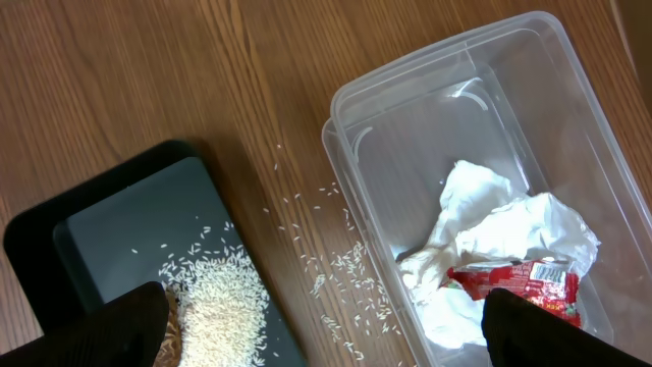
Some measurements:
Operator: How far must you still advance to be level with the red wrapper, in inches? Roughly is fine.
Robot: 6
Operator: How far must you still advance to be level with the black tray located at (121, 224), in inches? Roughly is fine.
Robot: 8
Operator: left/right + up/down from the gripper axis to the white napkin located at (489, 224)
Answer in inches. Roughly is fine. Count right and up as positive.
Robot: (6, -4)
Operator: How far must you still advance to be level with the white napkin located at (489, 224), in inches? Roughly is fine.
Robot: 7
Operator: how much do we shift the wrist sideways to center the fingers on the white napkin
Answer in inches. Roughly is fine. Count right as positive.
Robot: 6
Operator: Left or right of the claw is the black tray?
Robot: left
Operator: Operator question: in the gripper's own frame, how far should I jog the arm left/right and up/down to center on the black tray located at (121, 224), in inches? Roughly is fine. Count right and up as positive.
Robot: (-8, -4)
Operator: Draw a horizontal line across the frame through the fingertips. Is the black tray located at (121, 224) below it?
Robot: no
